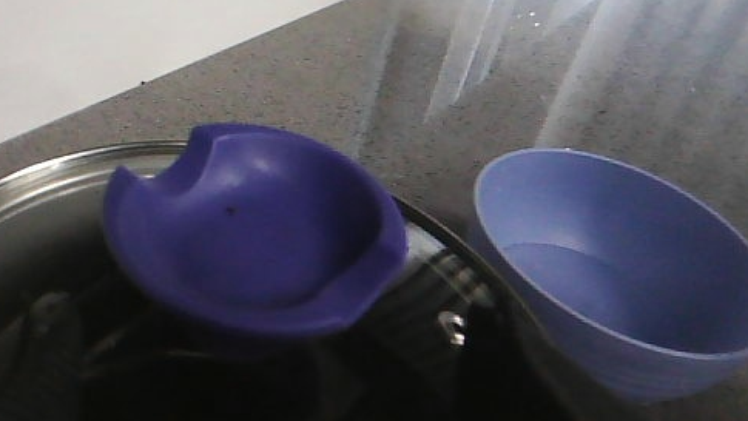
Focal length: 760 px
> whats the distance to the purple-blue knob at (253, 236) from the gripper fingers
I estimate 0.044 m.
